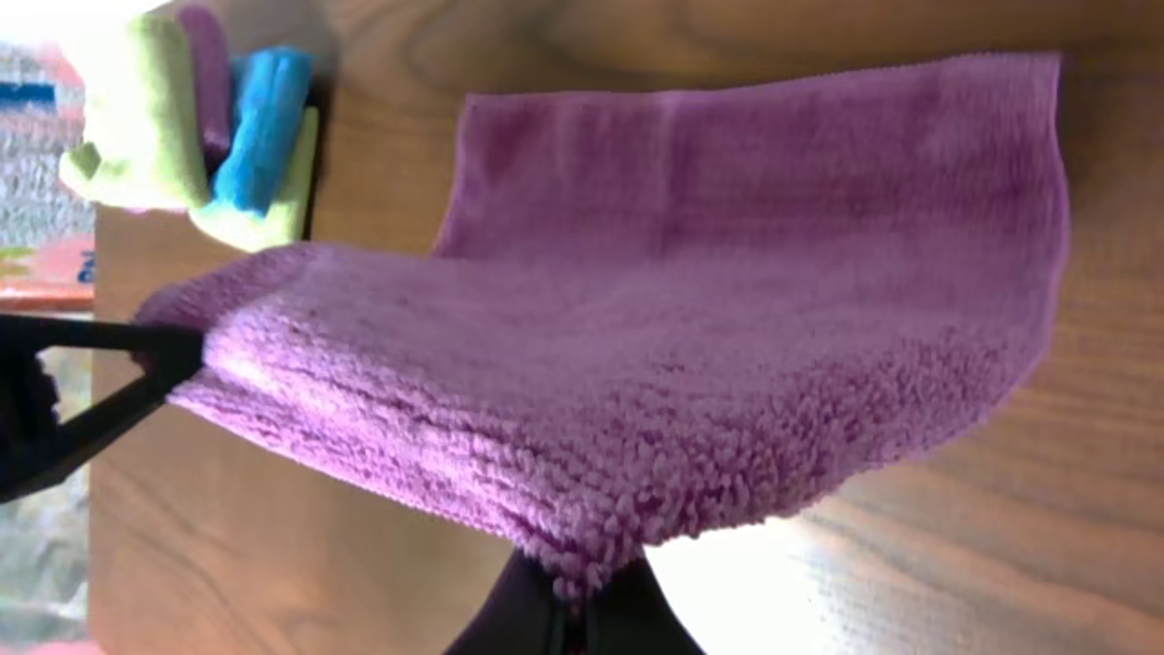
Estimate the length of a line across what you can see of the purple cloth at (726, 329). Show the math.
Real size: about 30.3 cm
Edges: (198, 375), (1054, 302)
Size in the image = sqrt((1054 - 198)^2 + (375 - 302)^2) = 859 px
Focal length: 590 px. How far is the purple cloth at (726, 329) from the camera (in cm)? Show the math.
Depth = focal length * real size / size in the image = 590 * 30.3 / 859 = 20.8 cm
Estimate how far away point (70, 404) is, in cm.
93.6
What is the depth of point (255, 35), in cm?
51.1
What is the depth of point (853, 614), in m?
0.24
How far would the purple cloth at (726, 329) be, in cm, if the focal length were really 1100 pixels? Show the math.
Depth = focal length * real size / size in the image = 1100 * 30.3 / 859 = 38.8 cm
